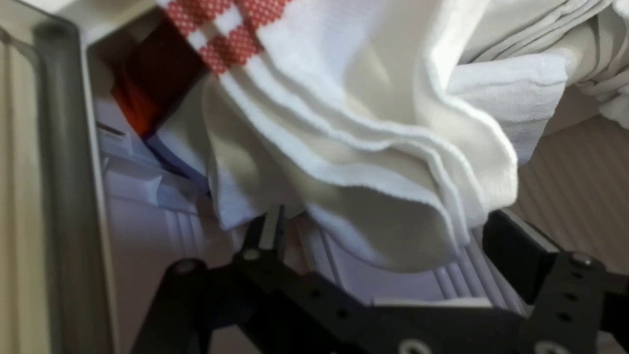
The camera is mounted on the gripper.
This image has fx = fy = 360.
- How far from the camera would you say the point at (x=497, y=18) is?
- 7.4 inches.
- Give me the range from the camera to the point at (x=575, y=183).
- 12.9 inches.
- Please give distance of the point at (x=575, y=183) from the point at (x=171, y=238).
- 13.4 inches.
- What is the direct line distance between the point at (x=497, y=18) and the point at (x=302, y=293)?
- 7.0 inches.
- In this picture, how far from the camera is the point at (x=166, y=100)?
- 7.3 inches.
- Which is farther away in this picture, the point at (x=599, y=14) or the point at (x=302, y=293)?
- The point at (x=599, y=14).
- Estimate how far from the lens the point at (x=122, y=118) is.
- 7.3 inches.
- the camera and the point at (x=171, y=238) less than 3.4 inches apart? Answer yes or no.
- No.
